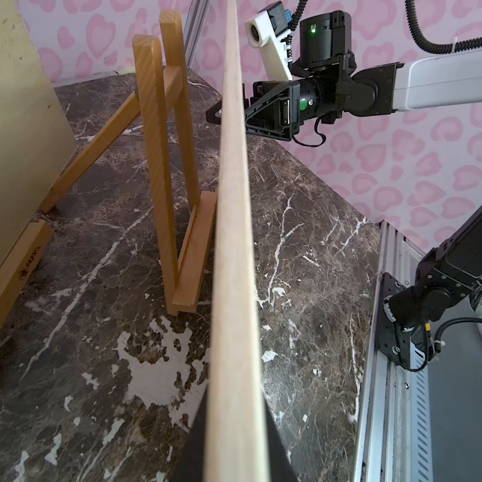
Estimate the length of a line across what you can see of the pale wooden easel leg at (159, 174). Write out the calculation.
Physical span ~ 26.2 cm
Edge pixels: (145, 35), (174, 314)
Span in pixels = sqrt((174 - 145)**2 + (314 - 35)**2) = 281 px
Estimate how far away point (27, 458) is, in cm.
22.9
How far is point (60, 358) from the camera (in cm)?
27.5
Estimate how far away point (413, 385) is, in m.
0.469
